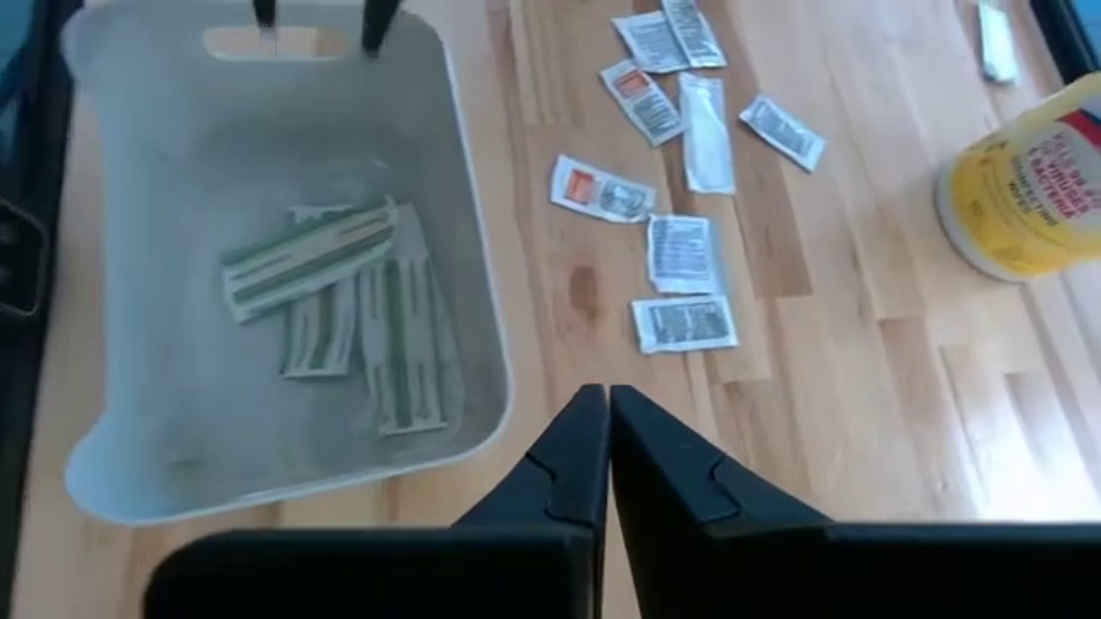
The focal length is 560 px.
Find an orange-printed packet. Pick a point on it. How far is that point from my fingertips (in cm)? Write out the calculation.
Where the fingertips would meet: pixel (614, 404), depth ≈ 10.9 cm
Orange-printed packet: pixel (597, 195), depth ≈ 33.2 cm
Forward = object depth - fingertip depth = 33.2 - 10.9 = 22.3 cm
Right of the fingertips ≈ 1.2 cm
Down from the fingertips ≈ -8.6 cm
Distance = √(forward² + right² + down²) = √(22.3² + 1.2² + (-8.6)²) = 23.9 cm
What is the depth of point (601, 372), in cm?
30.2
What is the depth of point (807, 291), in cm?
35.3
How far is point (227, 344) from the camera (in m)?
0.253
